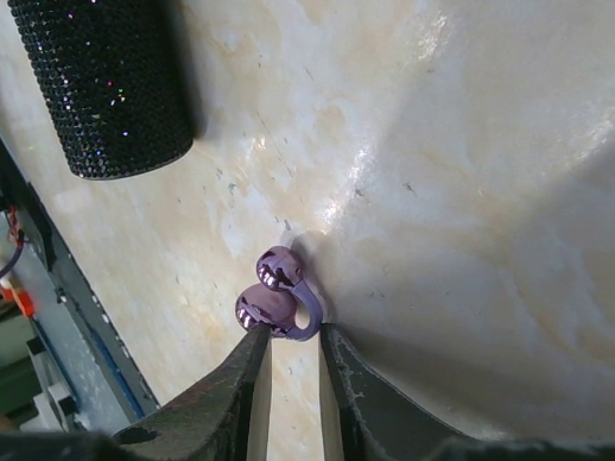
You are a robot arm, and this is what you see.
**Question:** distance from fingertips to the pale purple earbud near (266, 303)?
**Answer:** The gap between the jaw tips and the pale purple earbud near (266, 303) is about 1.2 cm.

